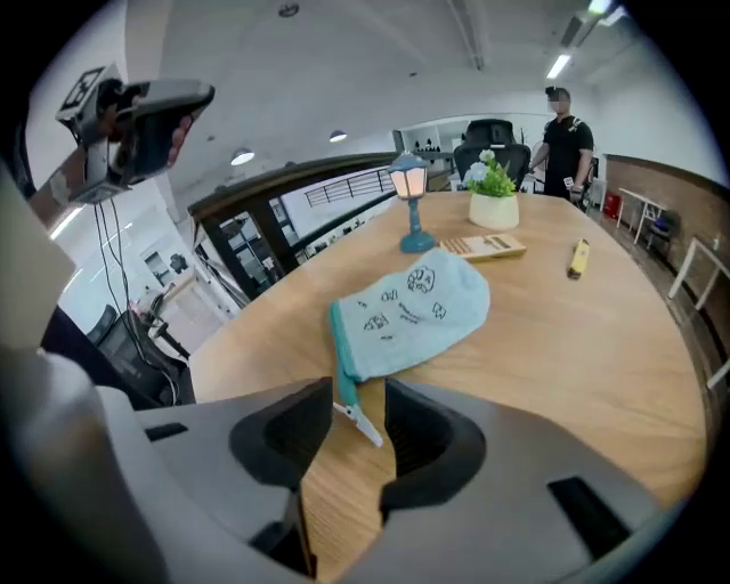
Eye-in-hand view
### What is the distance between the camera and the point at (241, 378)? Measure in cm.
19.5 centimetres

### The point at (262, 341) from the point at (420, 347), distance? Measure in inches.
9.1 inches

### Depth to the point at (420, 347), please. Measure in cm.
15.8 centimetres

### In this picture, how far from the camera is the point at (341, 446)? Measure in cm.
11.4 centimetres

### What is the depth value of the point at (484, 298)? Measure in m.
0.147 metres

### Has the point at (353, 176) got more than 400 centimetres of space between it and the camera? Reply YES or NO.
YES

